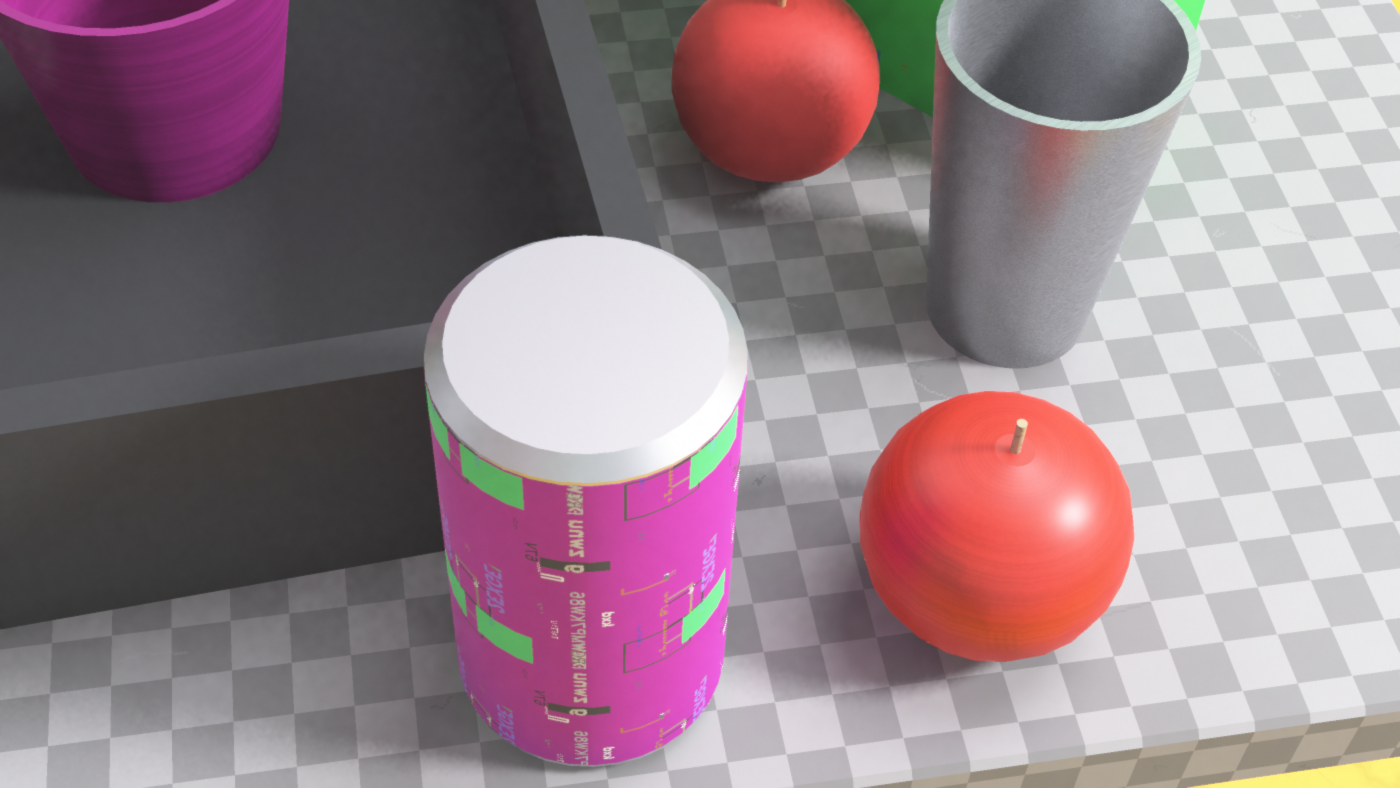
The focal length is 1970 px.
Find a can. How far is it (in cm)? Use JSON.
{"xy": [588, 491], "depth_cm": 38.3}
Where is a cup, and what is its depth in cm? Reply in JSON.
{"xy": [1041, 177], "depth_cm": 48.8}
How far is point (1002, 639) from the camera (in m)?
0.46
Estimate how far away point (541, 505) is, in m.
0.39
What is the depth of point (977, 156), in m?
0.49
